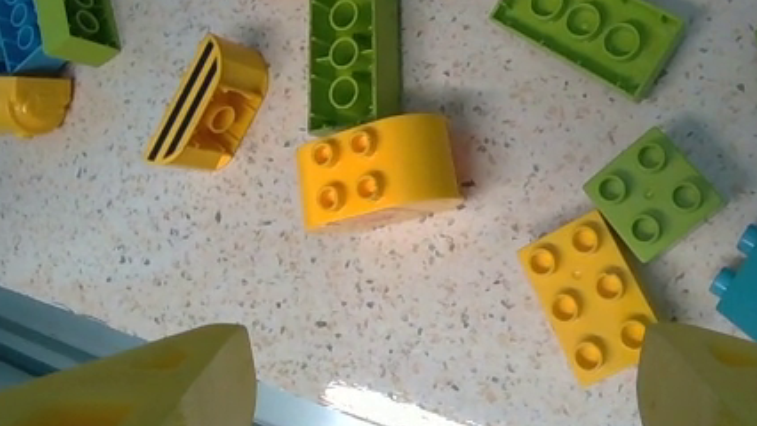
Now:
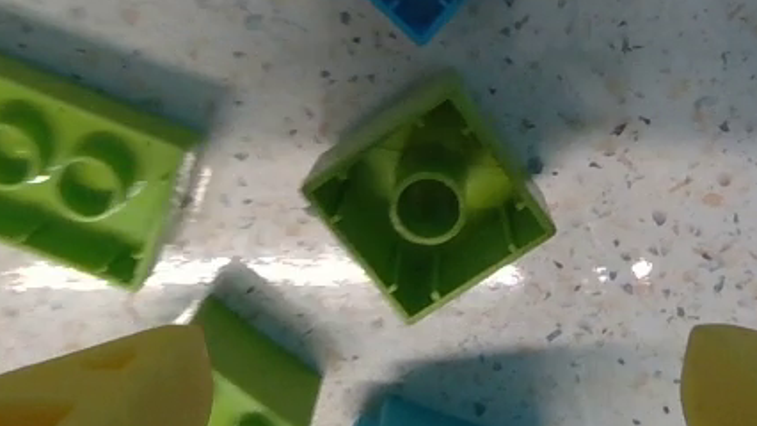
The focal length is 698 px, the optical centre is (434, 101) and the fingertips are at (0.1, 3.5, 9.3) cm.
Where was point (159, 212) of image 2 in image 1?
[651, 70]
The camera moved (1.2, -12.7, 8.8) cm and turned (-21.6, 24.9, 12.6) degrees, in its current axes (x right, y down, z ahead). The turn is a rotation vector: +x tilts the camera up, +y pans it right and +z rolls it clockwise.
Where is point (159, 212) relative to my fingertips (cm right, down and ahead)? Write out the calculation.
Same point in image 1: (651, 70)
Lens distortion: small
Corrected for the turn = (651, 70) rotated by (21.6, -24.9, -12.6) degrees = (301, -224)
Shift in y = -224 - 212 = -436 px
Pixels from centre = -224 - 101 = -325 px
Depth = (focal length * move down - pixels from centre * move ahead) / shift = (698 * (-12.7) - (-325) * 8.8) / (-436) = (-8864.6 - (-2860)) / (-436) = -6004.6 / (-436) = 13.8 cm
Right of the camera = (x - centre x) * depth / focal length = (159 - 434) * 13.8 / 698 = -5.4 cm
Down from the camera = (y - centre y) * depth / focal length = (212 - 101) * 13.8 / 698 = 2.2 cm
Offset = (right, down, depth) - fingertips = (-5.4, 2.2, 13.8) - (0.1, 3.5, 9.3) = (-5.5, -1.3, 4.5) cm
Between the fingers? no
